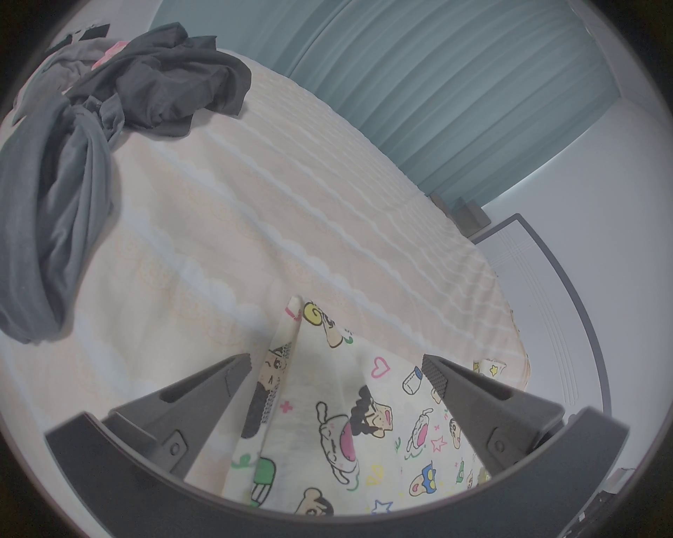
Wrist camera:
How far off is the spot at (330, 325) from whoever took this picture?
Answer:
12.8 cm
Give the 3D distance separating the spot at (276, 116) and the spot at (280, 151).
Answer:
16.6 cm
quick q: the spot at (212, 121) under 10 cm from the cam?
Answer:
nope
At what distance from the camera does the spot at (280, 151) appear?
Answer:
24.6 cm
Given the spot at (276, 116) and the spot at (380, 319), return the one closer to the camera.
Answer:
the spot at (380, 319)
How far is the spot at (236, 414) from me, looking through this camera?
Answer:
8.0 cm
Is the spot at (264, 258) out past 11 cm from the camera?
Answer:
yep
